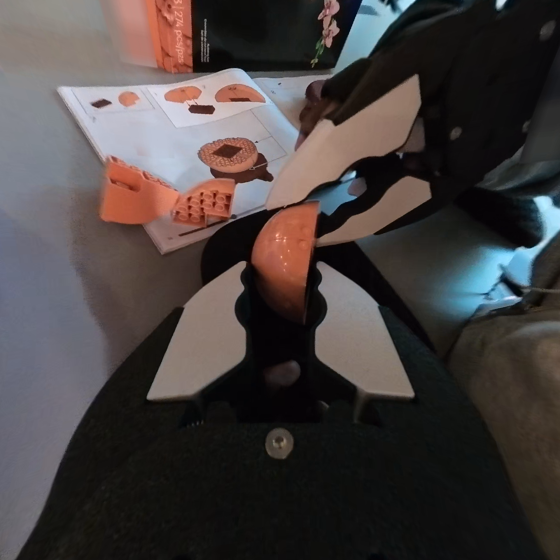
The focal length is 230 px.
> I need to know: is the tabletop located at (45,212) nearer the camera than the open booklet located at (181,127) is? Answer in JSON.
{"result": true}
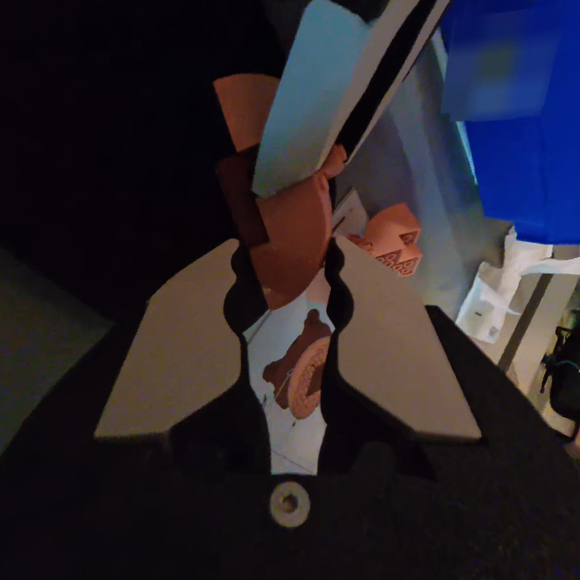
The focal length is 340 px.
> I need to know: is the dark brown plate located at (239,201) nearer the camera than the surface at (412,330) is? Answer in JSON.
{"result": false}
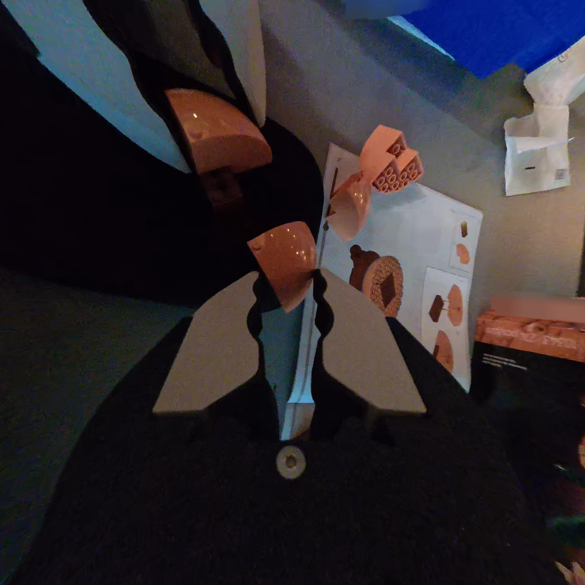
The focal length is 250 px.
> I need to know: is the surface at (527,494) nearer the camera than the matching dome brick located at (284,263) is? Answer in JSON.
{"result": false}
